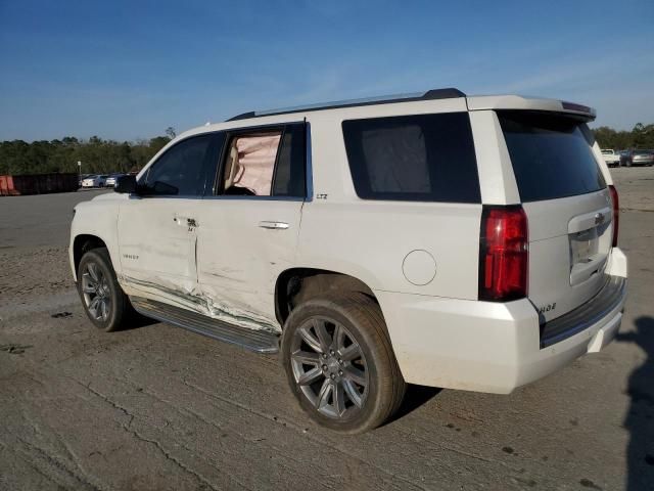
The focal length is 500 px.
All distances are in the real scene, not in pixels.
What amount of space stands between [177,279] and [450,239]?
237cm

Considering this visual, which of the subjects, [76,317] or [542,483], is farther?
[76,317]

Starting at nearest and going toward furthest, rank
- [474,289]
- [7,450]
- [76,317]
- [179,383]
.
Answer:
[474,289] < [7,450] < [179,383] < [76,317]

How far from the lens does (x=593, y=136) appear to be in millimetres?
3641

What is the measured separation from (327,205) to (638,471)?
2.17m

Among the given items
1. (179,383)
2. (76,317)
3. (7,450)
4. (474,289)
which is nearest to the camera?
(474,289)

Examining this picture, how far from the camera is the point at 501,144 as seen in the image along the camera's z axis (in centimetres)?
250

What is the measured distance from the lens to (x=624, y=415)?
10.3 feet

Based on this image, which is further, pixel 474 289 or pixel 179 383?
pixel 179 383

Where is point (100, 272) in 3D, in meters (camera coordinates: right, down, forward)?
(-2.21, 0.26, 4.89)

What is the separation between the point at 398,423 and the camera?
3.13m

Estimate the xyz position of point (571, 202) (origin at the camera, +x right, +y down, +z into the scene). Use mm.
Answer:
(1345, -239, 2756)

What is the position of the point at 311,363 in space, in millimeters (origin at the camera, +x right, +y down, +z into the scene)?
(-100, 747, 3174)

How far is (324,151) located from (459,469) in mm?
1967

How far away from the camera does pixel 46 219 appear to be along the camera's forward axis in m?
16.8

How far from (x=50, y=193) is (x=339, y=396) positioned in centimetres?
4271

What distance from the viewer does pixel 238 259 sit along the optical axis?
3477 millimetres

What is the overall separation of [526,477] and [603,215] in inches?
62.8

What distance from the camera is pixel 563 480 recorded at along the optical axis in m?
2.54

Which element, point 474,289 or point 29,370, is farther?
point 29,370

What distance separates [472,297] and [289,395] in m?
1.68

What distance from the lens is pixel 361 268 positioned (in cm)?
279

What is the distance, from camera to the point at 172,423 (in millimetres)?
3168
